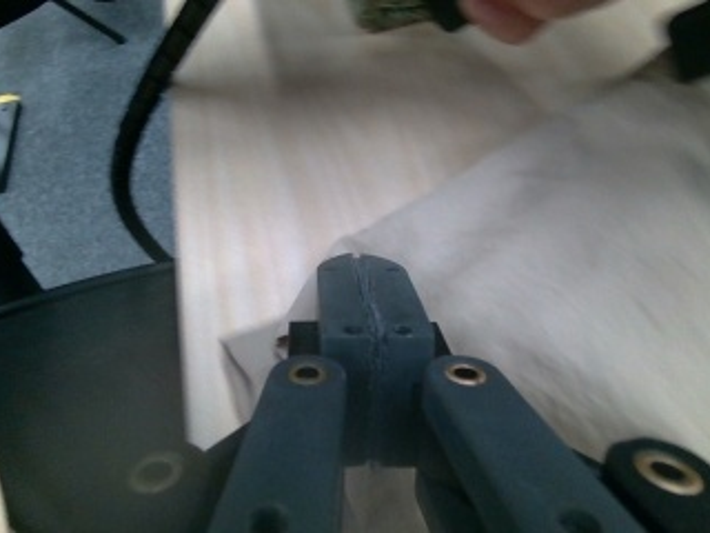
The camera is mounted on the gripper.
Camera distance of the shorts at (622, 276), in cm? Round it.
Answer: Approximately 12 centimetres
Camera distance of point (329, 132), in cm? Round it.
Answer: Approximately 18 centimetres
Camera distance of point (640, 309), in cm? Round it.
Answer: Approximately 12 centimetres
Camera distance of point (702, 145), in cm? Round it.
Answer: Approximately 16 centimetres
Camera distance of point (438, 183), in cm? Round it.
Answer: Approximately 16 centimetres
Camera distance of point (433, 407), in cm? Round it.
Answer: Approximately 7 centimetres
